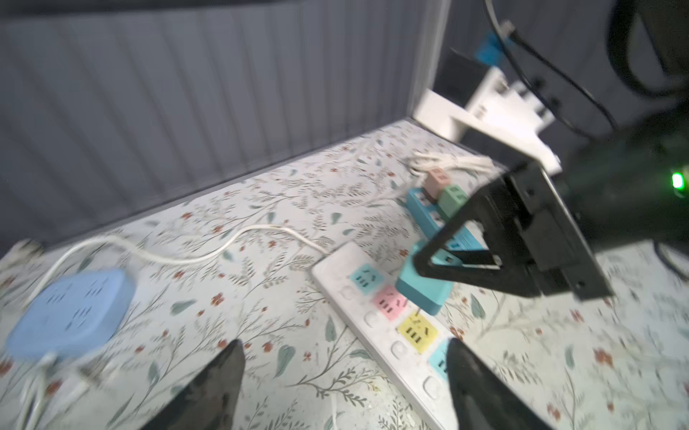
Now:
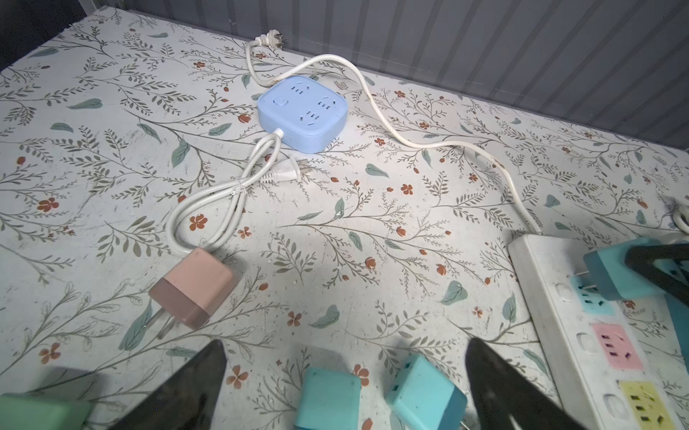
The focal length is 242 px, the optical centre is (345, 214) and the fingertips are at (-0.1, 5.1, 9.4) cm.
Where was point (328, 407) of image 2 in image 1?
out of view
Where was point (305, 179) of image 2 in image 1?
[103, 376]
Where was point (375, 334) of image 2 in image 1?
out of view
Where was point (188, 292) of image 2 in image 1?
out of view
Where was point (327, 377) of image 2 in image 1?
out of view
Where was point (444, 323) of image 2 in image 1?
[282, 392]
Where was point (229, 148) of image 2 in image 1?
out of view
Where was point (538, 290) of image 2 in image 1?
[334, 304]
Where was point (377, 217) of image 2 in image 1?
[195, 349]
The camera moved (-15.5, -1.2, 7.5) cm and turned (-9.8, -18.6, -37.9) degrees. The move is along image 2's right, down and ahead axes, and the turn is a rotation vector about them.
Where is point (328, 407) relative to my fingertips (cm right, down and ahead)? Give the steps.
Match in image 1: out of view, so can't triangulate
Estimated depth ≈ 16.2 cm
Right of the camera ≈ -1.1 cm
Down from the camera ≈ 12.1 cm
Offset = (right, down, depth) - fingertips = (-1.1, 12.1, 16.2) - (-0.1, 5.1, 9.4) = (-1.0, 7.0, 6.8) cm
Between the fingers? no
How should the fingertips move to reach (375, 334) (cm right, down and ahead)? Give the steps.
Match in image 1: out of view, so can't triangulate
Estimated depth ≈ 21.4 cm
Right of the camera ≈ 2.7 cm
Down from the camera ≈ 9.9 cm
Offset = (right, down, depth) - fingertips = (2.7, 9.9, 21.4) - (-0.1, 5.1, 9.4) = (2.8, 4.8, 12.0) cm
Between the fingers? no
